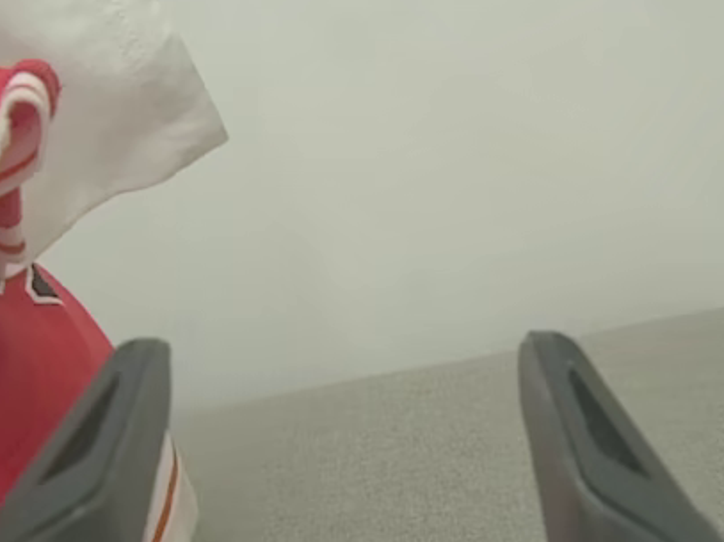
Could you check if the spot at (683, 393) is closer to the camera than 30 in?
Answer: yes
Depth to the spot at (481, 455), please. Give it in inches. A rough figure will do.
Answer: 17 in
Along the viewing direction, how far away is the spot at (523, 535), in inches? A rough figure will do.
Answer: 14 in
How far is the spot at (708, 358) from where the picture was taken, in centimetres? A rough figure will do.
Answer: 47 cm
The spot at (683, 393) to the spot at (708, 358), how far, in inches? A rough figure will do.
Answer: 2 in
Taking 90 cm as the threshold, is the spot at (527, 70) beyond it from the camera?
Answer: no
